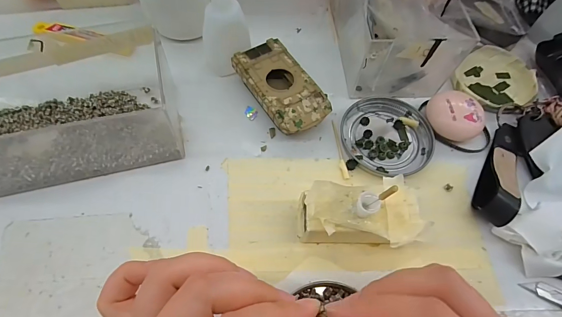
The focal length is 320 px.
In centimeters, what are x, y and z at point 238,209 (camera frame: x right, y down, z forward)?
(-3.4, 4.0, 24.9)

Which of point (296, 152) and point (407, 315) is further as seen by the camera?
point (296, 152)

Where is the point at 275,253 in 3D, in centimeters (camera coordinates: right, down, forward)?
(-0.4, 7.0, 23.6)

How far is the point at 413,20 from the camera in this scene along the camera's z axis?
0.304m

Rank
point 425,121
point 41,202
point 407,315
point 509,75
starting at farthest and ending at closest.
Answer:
point 509,75
point 425,121
point 41,202
point 407,315

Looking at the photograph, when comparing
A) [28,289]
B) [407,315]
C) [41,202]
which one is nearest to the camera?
[407,315]

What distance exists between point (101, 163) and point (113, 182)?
0.018 metres

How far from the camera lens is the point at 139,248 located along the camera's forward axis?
0.761 feet

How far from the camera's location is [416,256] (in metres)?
0.239

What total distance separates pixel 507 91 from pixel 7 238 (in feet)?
1.485

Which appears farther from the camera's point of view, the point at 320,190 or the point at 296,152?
the point at 296,152

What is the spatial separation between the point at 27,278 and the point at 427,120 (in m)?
0.333

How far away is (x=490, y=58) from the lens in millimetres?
334

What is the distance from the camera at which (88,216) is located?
0.243 m

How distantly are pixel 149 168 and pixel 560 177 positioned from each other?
0.333 m

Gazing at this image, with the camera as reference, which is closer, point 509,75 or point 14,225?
point 14,225

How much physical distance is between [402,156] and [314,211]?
0.367 ft

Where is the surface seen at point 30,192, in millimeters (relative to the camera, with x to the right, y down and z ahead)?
(-195, 27, 248)

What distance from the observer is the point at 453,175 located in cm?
27.1

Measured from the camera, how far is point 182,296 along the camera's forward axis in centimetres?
13.1

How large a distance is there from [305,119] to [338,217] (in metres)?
0.091

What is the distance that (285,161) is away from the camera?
0.891 ft

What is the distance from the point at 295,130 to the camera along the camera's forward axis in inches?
10.37
